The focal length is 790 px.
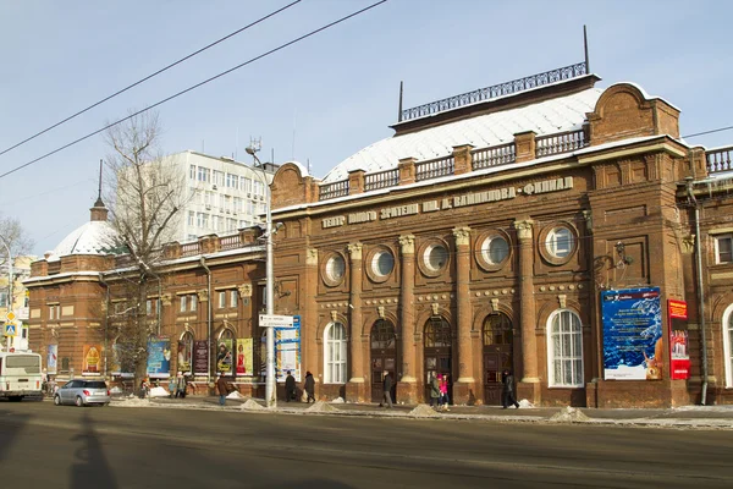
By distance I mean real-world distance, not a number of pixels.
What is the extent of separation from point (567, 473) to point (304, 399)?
25.7 m

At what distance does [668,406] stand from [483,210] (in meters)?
10.6

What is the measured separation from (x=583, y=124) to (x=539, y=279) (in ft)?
20.5

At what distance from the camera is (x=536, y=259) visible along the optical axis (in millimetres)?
31297

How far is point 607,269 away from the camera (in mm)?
28812

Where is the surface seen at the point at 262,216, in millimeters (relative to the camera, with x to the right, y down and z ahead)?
(-5376, -1415, 40844)

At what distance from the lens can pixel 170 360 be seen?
48281 mm

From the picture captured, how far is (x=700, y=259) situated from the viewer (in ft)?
92.5

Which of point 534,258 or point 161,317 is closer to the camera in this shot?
point 534,258

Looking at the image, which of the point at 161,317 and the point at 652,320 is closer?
the point at 652,320

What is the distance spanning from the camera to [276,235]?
4097cm

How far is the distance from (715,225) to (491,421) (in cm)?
1069

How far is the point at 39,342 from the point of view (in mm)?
57250

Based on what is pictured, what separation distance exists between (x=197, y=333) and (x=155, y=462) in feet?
107

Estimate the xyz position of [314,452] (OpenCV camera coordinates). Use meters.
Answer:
(-1.05, 4.20, 16.02)

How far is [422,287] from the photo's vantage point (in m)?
34.8

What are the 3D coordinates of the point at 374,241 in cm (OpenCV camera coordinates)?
(37, -14, 3672)

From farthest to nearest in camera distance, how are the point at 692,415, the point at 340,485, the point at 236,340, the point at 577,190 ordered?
1. the point at 236,340
2. the point at 577,190
3. the point at 692,415
4. the point at 340,485

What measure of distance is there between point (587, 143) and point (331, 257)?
13981 millimetres

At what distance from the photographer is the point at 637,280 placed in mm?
28109

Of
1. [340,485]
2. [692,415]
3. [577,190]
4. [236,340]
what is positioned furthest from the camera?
[236,340]

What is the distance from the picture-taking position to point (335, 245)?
126 feet
